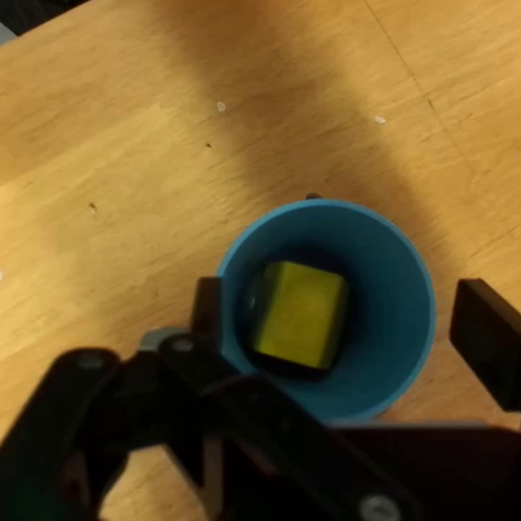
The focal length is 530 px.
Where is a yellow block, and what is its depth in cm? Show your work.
Pixel: (304, 291)
Edges: (288, 360), (310, 267)
Apparent size = sqrt((310 - 288)^2 + (360 - 267)^2) = 96 px
Physical size ≈ 4.3 cm
Distance from the camera = focal length * physical size / apparent size = 530 * 4.3 / 96 = 23.7 cm
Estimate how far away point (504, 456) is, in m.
0.090
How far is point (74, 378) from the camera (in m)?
0.104
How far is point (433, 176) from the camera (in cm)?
29.7
